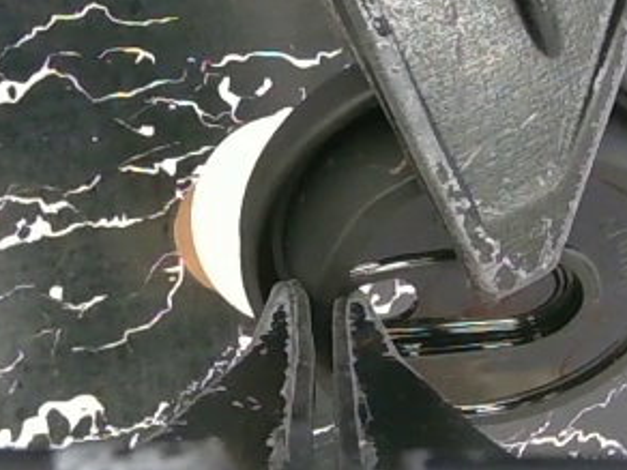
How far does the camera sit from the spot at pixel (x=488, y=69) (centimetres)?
11 cm, roughly.
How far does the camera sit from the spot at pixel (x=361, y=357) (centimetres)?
11 cm, roughly.
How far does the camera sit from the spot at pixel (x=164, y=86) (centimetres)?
43 cm, roughly.
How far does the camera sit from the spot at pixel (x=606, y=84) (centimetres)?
12 cm, roughly.
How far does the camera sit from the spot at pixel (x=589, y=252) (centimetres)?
14 cm, roughly.
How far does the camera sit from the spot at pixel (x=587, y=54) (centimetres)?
11 cm, roughly.
